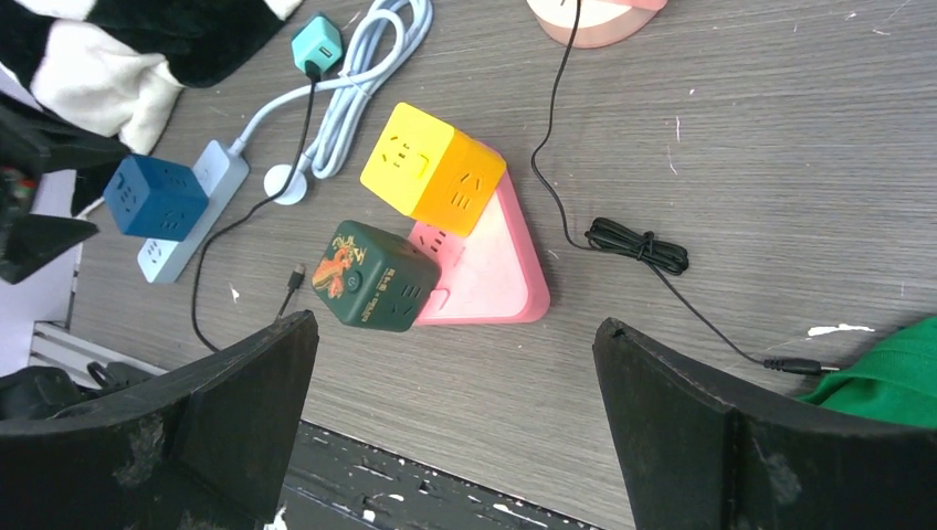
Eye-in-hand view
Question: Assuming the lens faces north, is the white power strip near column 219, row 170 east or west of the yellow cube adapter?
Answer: west

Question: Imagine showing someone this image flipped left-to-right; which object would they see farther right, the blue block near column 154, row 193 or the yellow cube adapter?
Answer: the blue block

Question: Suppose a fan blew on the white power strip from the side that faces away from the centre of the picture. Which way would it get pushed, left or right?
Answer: right

